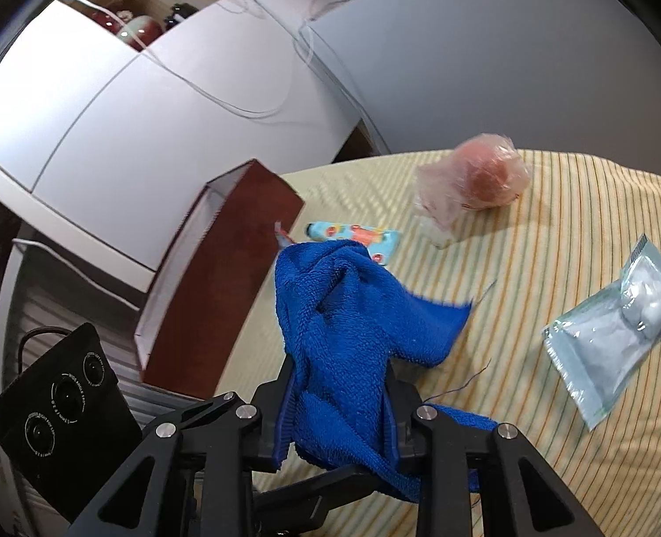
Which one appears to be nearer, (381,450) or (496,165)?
(381,450)

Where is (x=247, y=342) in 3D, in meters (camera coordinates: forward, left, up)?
(0.299, 0.098, -0.085)

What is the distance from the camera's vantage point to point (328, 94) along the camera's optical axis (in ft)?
1.914

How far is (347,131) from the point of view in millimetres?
652

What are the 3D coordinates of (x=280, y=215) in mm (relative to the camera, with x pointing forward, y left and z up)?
(350, 66, 70)

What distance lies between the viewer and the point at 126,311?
472mm

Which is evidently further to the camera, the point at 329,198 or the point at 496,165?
the point at 329,198

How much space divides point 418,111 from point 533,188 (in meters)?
0.521

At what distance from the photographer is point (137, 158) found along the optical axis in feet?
1.132

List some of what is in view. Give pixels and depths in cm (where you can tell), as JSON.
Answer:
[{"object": "clear packet", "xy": [616, 328]}, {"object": "pink bag", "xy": [475, 183], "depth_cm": 16.5}, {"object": "cloth", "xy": [347, 328], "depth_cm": 10.4}, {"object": "red box", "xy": [220, 275], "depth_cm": 30.3}, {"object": "patterned tube", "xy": [357, 238]}]

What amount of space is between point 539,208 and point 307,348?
0.195 meters

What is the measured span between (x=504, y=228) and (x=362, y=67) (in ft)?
1.867

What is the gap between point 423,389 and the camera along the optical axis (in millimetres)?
159

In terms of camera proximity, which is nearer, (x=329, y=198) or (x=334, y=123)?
(x=329, y=198)

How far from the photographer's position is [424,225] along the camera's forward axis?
0.221 meters

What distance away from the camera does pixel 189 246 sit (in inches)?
17.07

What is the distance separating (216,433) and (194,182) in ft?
1.545

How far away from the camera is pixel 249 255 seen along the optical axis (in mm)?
327
